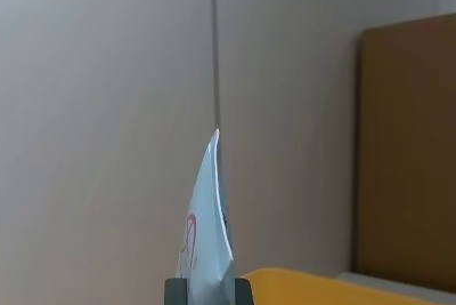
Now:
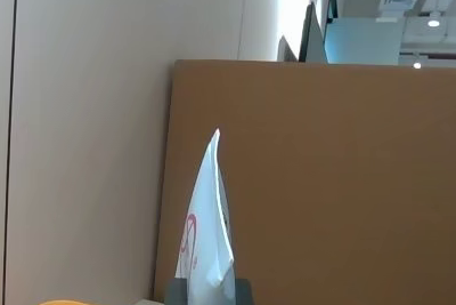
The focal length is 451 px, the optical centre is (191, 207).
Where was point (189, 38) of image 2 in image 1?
[376, 3]
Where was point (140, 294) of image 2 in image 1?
[342, 265]
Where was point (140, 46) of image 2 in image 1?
[326, 24]
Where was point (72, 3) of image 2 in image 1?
[260, 0]
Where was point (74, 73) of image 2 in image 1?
[267, 63]
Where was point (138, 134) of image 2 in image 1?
[330, 110]
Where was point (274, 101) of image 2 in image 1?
out of view
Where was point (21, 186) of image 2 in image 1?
[230, 170]
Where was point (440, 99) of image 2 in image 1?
out of view
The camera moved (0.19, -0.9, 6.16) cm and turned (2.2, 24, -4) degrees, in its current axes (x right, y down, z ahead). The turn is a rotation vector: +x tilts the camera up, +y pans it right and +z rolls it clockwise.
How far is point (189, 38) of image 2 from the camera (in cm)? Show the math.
Same point in image 1: (376, 3)
Lens distortion: small
Without the rotation = (376, 3) rotated by (-2.2, -24, 4) degrees = (188, 45)
Parallax in y = 45 − 38 = 7 px, too small to triangulate
Depth ≈ 99.1 cm
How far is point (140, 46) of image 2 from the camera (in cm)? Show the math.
Same point in image 1: (326, 24)
Lens distortion: small
Without the rotation = (326, 24) rotated by (-2.2, -24, 4) degrees = (144, 54)
Parallax in y = 54 − 46 = 8 px, too small to triangulate
Depth ≈ 79.2 cm
